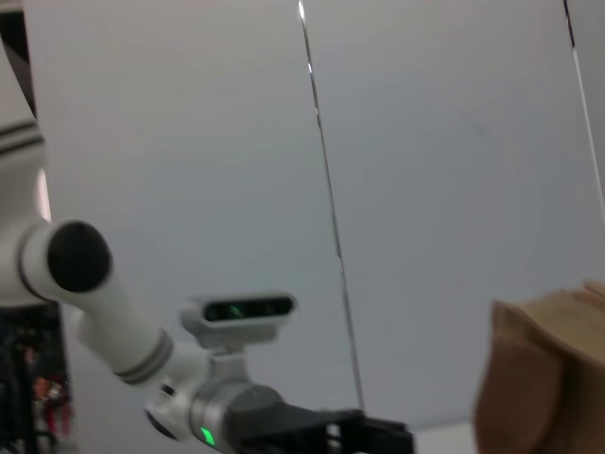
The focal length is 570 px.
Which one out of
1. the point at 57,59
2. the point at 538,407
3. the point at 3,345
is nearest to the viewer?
the point at 538,407

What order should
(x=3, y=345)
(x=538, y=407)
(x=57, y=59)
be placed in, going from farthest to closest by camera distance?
(x=3, y=345)
(x=57, y=59)
(x=538, y=407)

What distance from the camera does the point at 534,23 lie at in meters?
0.873

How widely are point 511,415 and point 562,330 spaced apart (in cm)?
5.1

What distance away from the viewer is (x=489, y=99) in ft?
2.841

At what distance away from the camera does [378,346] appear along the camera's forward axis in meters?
0.843

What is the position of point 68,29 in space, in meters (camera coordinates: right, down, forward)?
(-0.339, -0.280, 0.815)

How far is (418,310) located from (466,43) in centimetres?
40.6

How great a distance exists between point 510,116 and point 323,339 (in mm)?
435

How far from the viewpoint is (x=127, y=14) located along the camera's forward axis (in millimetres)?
822

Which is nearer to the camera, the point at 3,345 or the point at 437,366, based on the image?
the point at 437,366

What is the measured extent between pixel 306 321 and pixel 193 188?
252mm

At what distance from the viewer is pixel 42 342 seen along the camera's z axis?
1.455m

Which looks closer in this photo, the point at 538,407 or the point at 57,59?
the point at 538,407

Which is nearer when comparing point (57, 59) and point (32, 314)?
point (57, 59)

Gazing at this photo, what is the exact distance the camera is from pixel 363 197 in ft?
2.773

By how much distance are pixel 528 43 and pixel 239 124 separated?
1.486 feet

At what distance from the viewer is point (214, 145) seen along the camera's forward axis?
2.714ft

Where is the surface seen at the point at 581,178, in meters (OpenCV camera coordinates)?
(0.413, -0.076, 0.875)

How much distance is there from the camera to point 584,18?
849 millimetres

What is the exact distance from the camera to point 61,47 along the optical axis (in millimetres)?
814

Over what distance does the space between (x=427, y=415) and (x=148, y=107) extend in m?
0.604

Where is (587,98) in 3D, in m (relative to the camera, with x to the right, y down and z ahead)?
(0.421, -0.196, 0.874)
